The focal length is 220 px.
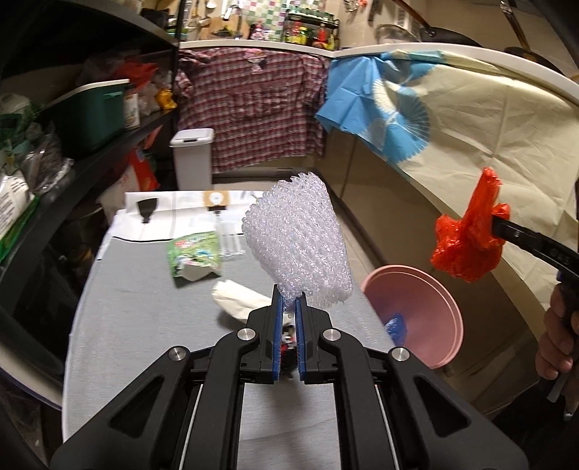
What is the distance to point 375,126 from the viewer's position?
0.630 meters

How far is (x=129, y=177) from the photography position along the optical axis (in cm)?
55.6

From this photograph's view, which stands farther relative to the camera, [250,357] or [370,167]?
[370,167]

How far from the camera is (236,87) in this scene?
90.0 centimetres

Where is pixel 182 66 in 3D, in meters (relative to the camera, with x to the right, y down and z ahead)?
(-0.516, -0.808, 0.740)

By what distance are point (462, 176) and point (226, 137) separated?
41.67 inches

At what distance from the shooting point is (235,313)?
0.247 metres

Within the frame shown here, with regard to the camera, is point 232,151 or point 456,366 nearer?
point 456,366

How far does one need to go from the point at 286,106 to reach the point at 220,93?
344 millimetres

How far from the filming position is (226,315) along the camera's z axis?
28.0 centimetres

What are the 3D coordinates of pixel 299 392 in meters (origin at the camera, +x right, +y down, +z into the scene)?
(0.010, 0.179, 0.210)

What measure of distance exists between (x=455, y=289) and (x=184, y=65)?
1.359m

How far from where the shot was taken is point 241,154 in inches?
44.54

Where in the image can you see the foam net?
(296, 249)

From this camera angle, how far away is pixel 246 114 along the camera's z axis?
1006 millimetres

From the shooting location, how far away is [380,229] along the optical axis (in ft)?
2.513

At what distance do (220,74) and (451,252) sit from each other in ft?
3.752

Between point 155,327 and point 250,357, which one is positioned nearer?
point 250,357
